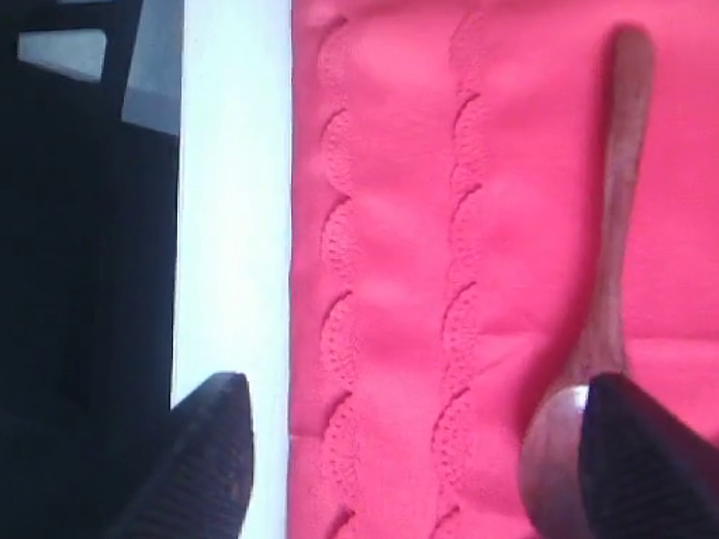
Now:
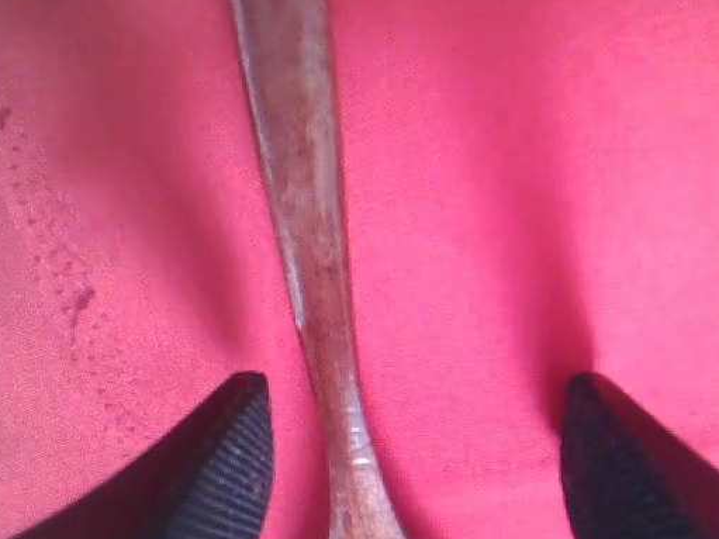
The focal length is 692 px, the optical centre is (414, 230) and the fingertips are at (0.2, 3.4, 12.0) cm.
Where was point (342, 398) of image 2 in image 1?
[615, 255]
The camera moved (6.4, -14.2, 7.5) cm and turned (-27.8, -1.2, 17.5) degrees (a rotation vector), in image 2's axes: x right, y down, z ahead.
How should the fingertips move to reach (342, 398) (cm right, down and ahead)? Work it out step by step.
Match in image 1: (615, 255)
Lens distortion: small
With the camera's turn undone = (615, 255) rotated by (27.8, 1.2, -17.5) degrees = (600, -177)
Disparity in y = -177 − 398 = -575 px
Pixels from centre = -177 − 230 = -407 px
Depth = (focal length × move down − pixels from centre × move ahead) ÷ disparity = (692 × (-14.2) − (-407) × 7.5) ÷ (-575) = (-9826.4 − (-3052.5)) ÷ (-575) = -6773.9 ÷ (-575) = 11.8 cm
Right of the camera = (x − centre x) × depth ÷ focal length = (342 − 414) × 11.8 ÷ 692 = -1.2 cm
Down from the camera = (y − centre y) × depth ÷ focal length = (398 − 230) × 11.8 ÷ 692 = 2.9 cm
Offset = (right, down, depth) − fingertips = (-1.2, 2.9, 11.8) − (0.2, 3.4, 12.0) = (-1.4, -0.5, -0.2) cm
If I closed now, would that point be between the fingertips? yes
